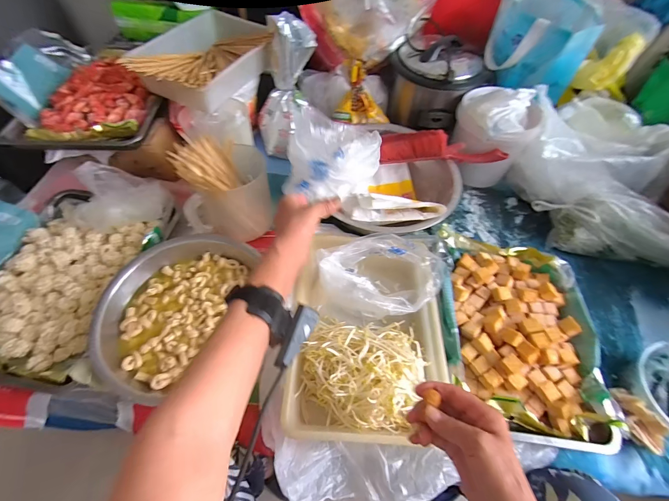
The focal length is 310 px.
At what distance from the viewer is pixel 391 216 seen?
2.273ft

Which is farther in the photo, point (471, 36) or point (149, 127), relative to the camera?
point (471, 36)

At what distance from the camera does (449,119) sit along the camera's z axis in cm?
85.7

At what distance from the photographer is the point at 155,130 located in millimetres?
762

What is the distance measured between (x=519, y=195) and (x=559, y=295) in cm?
33.9

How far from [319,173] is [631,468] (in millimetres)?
737

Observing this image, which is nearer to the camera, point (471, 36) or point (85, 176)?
point (85, 176)

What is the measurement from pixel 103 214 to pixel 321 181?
1.587 feet

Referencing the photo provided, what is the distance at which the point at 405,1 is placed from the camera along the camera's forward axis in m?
0.859

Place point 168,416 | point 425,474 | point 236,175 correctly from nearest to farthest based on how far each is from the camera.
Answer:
point 168,416
point 425,474
point 236,175

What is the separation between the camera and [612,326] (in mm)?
667

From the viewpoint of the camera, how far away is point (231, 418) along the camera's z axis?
260 millimetres

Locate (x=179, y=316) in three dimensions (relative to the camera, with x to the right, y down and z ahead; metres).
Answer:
(-0.295, 0.125, 0.588)

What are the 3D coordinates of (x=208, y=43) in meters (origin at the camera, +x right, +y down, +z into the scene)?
(-0.344, -0.569, 0.849)

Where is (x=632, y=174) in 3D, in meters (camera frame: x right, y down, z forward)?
(0.662, -0.168, 0.687)

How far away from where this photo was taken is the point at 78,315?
0.611 m

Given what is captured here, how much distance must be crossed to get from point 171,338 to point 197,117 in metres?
0.562

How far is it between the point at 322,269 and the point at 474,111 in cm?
56.5

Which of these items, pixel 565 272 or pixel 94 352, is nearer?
pixel 94 352

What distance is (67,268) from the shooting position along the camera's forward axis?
2.108ft

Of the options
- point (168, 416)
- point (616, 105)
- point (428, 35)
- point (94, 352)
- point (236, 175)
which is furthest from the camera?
point (428, 35)

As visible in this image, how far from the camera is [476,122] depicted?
0.771 metres

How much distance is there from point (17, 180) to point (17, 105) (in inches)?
19.46
